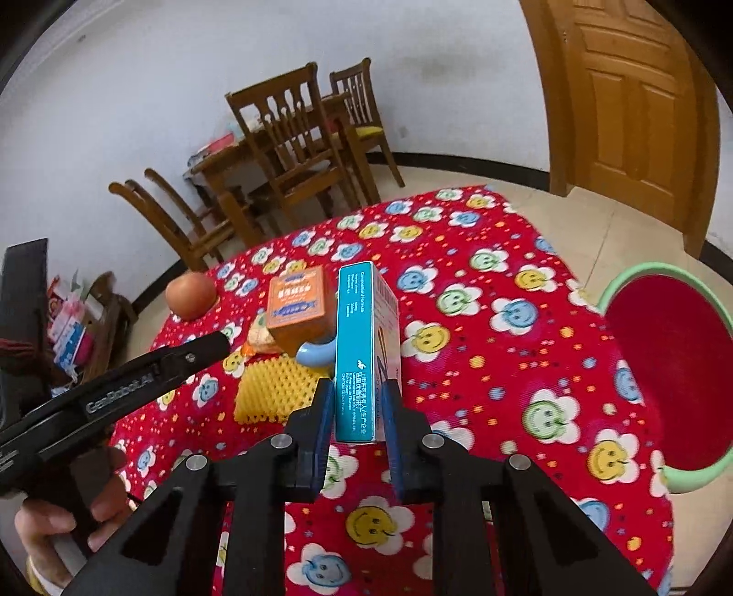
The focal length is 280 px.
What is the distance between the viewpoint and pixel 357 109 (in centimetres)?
148.6

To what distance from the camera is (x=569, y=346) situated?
15.8 cm

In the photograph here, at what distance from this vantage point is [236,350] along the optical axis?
0.279m

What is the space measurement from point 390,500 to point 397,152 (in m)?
2.351

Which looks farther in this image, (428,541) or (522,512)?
(428,541)

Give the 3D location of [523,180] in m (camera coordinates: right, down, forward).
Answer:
(0.965, -0.788, 1.333)

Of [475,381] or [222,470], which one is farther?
[475,381]

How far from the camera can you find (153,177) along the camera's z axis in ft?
4.137

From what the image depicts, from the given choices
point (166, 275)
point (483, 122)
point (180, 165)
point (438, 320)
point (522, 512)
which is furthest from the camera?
point (166, 275)

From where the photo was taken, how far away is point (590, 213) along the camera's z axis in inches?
40.21

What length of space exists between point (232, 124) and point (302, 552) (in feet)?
6.555

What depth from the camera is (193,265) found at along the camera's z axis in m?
1.189

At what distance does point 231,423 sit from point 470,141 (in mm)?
1893

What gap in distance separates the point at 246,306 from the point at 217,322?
0.152ft

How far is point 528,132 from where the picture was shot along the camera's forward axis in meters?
1.097

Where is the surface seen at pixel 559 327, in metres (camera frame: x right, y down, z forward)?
(0.147, 0.010, 0.172)

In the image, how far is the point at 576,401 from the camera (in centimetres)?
13.4

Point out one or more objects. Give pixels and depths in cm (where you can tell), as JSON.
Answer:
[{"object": "green-rimmed red bin", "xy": [664, 381]}, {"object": "red smiley tablecloth", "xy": [481, 339], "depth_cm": 19.2}]
